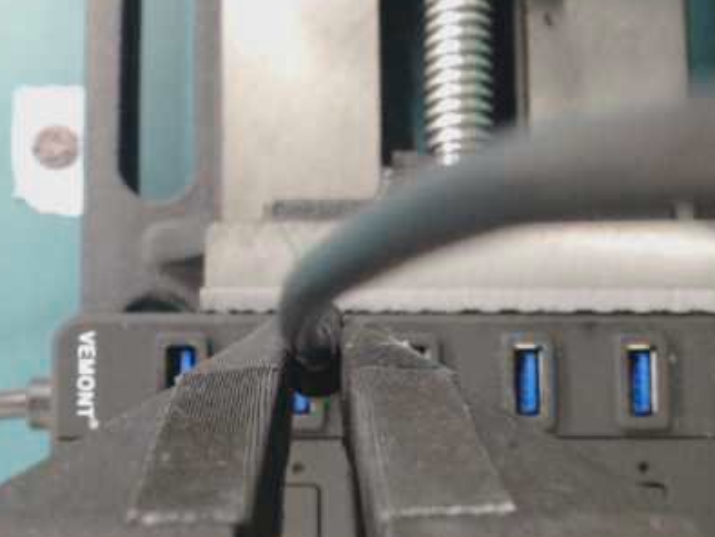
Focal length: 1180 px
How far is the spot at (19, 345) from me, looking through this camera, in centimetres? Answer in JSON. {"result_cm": 26.6}
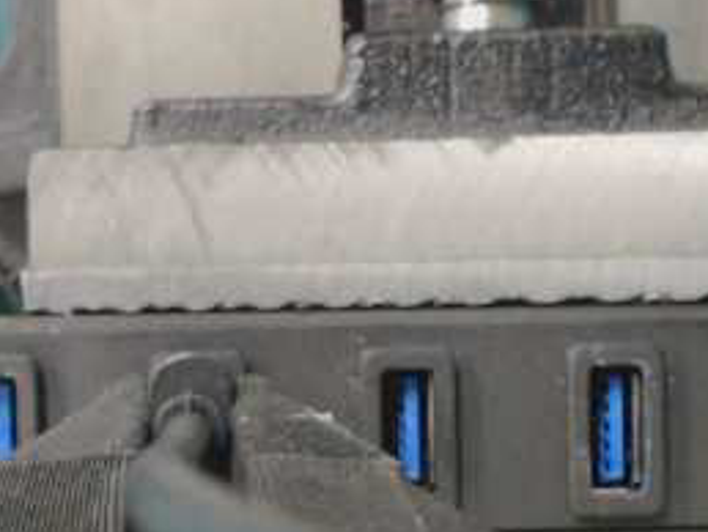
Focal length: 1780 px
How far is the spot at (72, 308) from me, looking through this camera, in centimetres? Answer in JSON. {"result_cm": 17.8}
